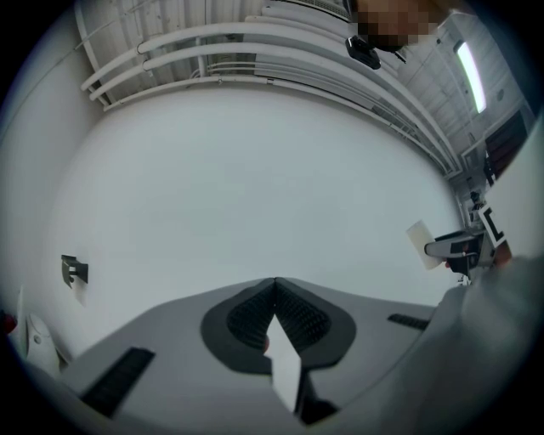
What distance is the spot at pixel (352, 133) from the camera at?
Answer: 75.5 cm
Is the camera closer to the spot at pixel (304, 174) than to the spot at pixel (371, 153)?
Answer: yes
I'd like the distance from the camera to the spot at pixel (300, 257).
Answer: 42.0 cm
Estimate how far the spot at pixel (188, 257) lies from the spot at pixel (304, 174) in the physical scene.
Answer: 55.0 cm
Out of the spot at pixel (264, 191) and the spot at pixel (267, 113), which is closer in?
Answer: the spot at pixel (264, 191)
Compute the depth of the spot at pixel (188, 257) in camera coordinates.
Answer: 35.8 cm
